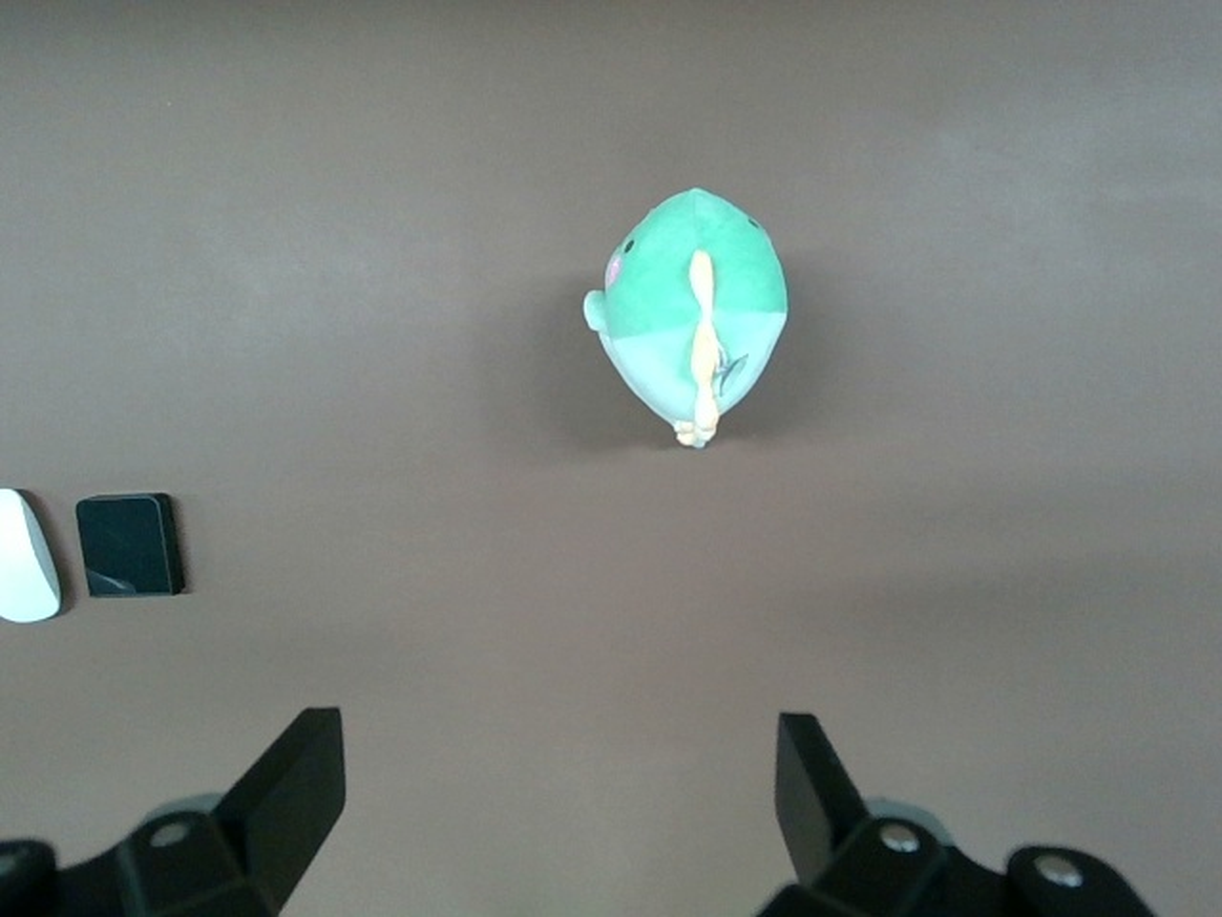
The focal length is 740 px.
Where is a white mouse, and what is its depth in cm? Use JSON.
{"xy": [27, 568], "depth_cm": 60.1}
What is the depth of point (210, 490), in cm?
60.0
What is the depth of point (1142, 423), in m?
0.559
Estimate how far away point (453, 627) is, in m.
0.608
